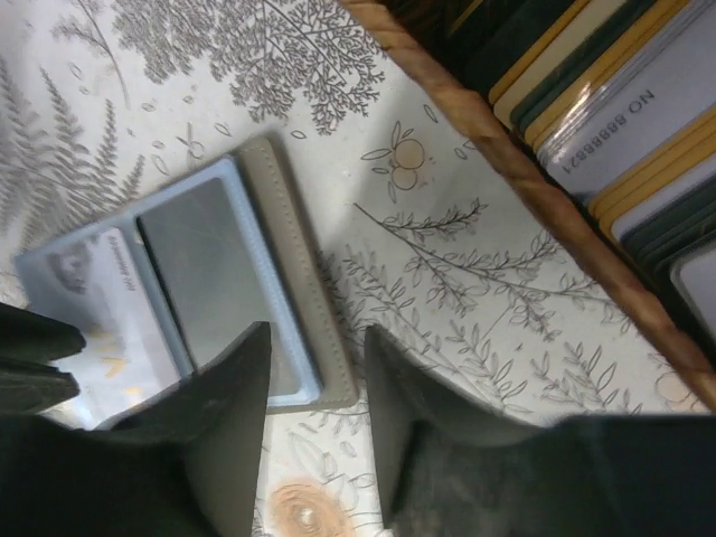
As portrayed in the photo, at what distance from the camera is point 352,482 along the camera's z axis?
19.9 centimetres

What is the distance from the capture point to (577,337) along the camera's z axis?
0.505 ft

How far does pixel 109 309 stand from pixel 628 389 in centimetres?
20.2

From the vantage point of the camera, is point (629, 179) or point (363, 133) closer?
point (629, 179)

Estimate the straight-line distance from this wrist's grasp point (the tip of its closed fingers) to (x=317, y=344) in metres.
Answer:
0.04

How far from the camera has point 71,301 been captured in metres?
0.21

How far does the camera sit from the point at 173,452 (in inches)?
2.03

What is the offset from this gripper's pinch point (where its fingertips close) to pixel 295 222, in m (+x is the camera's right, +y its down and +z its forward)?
(-0.011, -0.037, 0.031)

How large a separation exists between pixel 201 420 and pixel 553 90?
113mm

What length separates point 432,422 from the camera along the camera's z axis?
0.07 meters

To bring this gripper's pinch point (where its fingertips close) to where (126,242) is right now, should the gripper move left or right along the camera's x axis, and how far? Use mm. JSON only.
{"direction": "left", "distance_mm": 86}

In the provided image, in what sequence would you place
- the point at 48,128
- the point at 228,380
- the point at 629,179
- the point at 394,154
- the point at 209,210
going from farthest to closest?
the point at 48,128 → the point at 209,210 → the point at 394,154 → the point at 629,179 → the point at 228,380

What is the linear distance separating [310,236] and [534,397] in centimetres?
9.5

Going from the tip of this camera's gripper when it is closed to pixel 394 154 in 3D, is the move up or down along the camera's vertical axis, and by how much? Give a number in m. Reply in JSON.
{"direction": "up", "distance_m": 0.057}

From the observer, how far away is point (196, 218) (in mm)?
188

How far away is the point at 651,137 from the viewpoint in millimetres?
120

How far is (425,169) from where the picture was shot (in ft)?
0.52

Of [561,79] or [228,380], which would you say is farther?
[561,79]

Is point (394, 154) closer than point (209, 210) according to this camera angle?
Yes

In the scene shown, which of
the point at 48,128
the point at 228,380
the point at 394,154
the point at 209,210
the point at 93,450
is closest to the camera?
the point at 93,450

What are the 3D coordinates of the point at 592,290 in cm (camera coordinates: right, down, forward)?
(7.0, 0.7, 15.0)

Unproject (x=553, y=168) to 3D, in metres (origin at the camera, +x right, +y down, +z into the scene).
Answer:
(0.050, -0.026, 0.130)

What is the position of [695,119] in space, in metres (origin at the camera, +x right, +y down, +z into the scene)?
(0.077, -0.034, 0.116)

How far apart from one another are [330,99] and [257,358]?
9.5cm

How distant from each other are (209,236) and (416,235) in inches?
3.20

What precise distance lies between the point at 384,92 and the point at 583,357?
104 mm

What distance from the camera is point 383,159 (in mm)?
163
